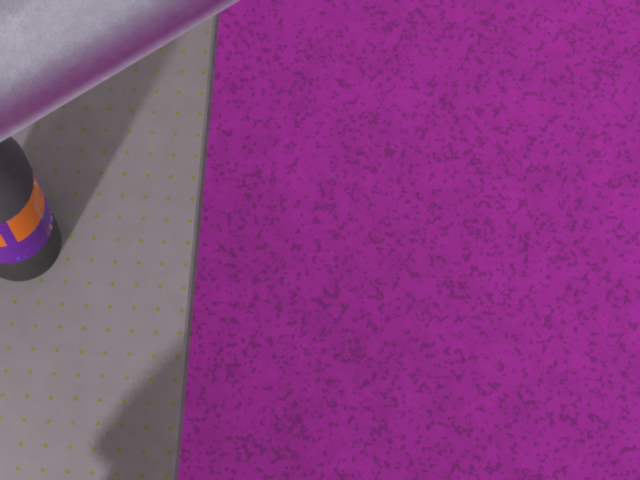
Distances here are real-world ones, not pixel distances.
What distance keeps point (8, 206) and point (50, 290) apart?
0.14 m

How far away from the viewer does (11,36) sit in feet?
1.27

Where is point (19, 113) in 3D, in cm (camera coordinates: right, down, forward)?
(-7.9, -3.3, 40.2)

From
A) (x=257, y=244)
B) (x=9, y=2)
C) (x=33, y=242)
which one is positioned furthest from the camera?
(x=257, y=244)

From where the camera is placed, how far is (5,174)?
0.98 meters

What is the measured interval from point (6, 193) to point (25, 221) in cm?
4.9

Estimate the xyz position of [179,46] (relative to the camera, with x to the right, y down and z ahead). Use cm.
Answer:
(-10.8, -14.9, 118.4)

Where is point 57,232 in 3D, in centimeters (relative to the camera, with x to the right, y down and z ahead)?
(-19.0, -0.5, 111.1)

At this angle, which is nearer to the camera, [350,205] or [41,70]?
[41,70]

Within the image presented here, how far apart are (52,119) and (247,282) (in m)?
0.82

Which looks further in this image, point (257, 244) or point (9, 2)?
point (257, 244)

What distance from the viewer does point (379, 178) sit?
2.01 m

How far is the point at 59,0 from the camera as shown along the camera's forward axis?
0.39 m

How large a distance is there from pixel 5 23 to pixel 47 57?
0.047ft

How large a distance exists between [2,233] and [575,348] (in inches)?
41.74

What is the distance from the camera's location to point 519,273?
6.451 feet

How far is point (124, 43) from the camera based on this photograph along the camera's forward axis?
40.9 cm

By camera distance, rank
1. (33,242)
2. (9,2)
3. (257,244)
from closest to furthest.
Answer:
(9,2), (33,242), (257,244)

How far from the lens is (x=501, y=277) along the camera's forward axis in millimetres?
1965

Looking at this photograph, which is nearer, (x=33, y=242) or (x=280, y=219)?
(x=33, y=242)

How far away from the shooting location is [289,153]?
6.644 ft

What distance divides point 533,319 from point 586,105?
0.31 meters

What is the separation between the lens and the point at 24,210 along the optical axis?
1.02 m
